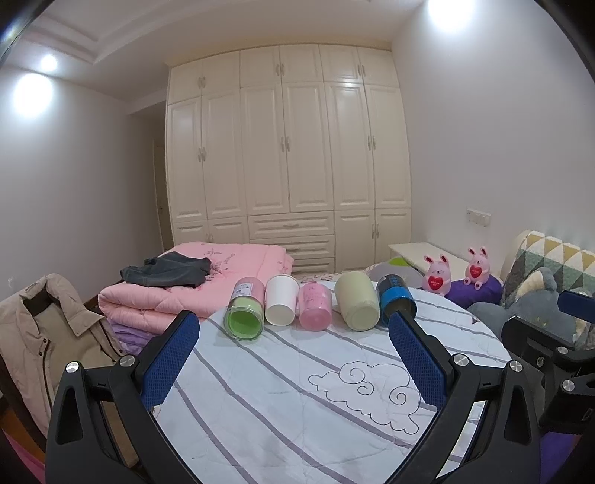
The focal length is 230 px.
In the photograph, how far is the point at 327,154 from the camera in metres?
1.932

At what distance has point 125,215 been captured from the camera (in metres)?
2.511

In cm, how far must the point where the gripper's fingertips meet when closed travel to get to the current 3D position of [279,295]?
28.1

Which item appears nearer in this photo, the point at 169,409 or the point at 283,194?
the point at 169,409

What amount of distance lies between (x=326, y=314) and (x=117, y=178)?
3226 mm

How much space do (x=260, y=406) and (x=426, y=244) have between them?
6.265 feet

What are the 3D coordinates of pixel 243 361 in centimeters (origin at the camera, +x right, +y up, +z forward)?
(-7.3, -17.4, 30.7)

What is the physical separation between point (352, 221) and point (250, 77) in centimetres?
171.3

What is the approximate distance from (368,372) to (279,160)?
1.933 metres

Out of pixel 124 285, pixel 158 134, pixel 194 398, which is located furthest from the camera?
pixel 158 134

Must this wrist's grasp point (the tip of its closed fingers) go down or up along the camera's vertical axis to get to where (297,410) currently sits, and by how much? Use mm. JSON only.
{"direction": "down", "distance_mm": 156}

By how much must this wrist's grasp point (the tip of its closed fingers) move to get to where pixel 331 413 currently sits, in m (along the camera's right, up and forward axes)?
(0.044, -0.156, 0.075)

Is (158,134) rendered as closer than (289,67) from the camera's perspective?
No

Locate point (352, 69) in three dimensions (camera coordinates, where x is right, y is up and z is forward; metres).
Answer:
(0.588, 1.713, 1.705)

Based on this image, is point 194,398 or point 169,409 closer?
point 169,409

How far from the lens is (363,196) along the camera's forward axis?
201.6cm

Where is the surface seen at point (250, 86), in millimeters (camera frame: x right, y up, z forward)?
(-394, 1496, 1767)

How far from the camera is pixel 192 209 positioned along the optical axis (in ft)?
6.743

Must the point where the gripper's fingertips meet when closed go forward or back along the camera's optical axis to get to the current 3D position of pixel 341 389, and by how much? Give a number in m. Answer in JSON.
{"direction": "forward", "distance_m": 0.111}

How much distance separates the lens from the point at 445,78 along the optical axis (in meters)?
1.040

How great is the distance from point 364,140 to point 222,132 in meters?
1.310

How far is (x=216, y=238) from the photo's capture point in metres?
2.112

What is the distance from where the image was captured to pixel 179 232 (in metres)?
2.104

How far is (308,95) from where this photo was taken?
70.55 inches

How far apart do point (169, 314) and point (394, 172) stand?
2105mm

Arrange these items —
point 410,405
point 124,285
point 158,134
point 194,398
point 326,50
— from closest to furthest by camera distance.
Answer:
point 410,405, point 194,398, point 124,285, point 326,50, point 158,134

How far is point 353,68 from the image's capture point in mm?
1704
